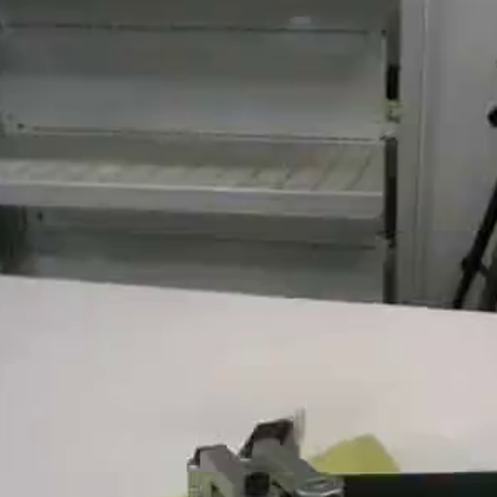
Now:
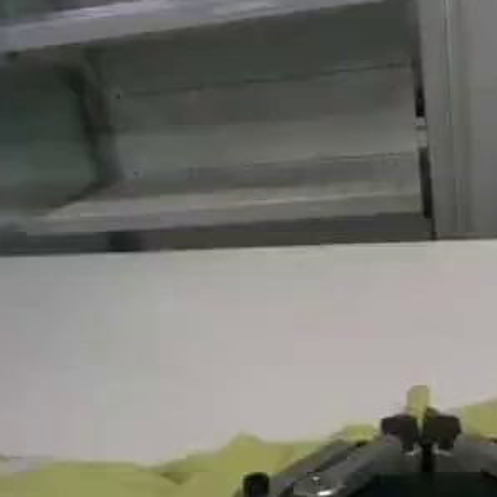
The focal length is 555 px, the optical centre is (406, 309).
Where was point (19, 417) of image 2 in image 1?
out of view
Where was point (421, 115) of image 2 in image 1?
[392, 99]
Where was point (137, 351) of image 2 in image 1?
out of view
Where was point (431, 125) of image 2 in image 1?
[404, 113]
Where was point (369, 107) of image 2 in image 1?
[323, 79]
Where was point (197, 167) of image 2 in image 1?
[103, 128]
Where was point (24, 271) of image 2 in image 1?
out of view
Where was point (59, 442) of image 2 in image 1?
out of view
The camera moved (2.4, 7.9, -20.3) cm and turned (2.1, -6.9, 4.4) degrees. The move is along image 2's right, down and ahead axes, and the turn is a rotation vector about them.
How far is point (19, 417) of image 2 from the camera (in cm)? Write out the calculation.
In image 1: out of view, so can't triangulate
Depth by eye ≈ 35.6 cm
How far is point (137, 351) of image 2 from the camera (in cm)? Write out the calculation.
In image 1: out of view, so can't triangulate
Depth by eye ≈ 42.5 cm
